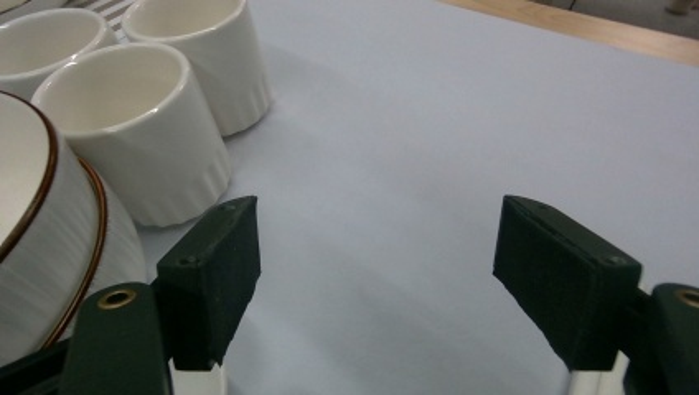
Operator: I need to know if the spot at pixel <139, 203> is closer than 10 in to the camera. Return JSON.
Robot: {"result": true}
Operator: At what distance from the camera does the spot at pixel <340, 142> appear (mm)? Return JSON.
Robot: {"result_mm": 217}
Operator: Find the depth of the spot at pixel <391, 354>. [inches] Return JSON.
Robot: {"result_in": 5.7}
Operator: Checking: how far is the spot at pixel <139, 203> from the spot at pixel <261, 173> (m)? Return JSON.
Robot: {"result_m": 0.065}
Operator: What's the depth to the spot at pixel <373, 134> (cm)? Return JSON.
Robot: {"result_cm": 21.9}
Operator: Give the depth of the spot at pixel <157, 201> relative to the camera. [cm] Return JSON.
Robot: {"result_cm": 16.5}
